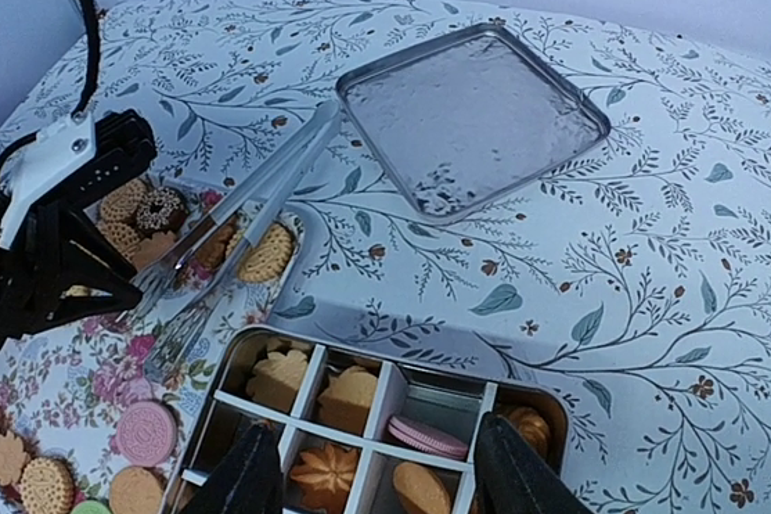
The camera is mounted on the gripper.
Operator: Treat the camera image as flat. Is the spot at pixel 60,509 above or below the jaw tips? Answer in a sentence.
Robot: The spot at pixel 60,509 appears below the jaw tips in the camera image.
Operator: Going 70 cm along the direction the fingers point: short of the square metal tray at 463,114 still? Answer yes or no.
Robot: no
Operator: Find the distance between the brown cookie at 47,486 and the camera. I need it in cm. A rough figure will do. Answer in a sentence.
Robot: The brown cookie at 47,486 lies at roughly 23 cm from the camera.
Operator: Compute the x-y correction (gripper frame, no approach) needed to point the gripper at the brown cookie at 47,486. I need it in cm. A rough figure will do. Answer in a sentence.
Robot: The planar move that aligns the end effector with the brown cookie at 47,486 is 22 cm left and 18 cm down.
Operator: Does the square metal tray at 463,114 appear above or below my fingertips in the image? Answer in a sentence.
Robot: In the image, the square metal tray at 463,114 is above the fingertips.
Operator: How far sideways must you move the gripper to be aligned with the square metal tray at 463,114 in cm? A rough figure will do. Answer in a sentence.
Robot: The sideways correction needed to align the end effector with the square metal tray at 463,114 is 8 cm right.
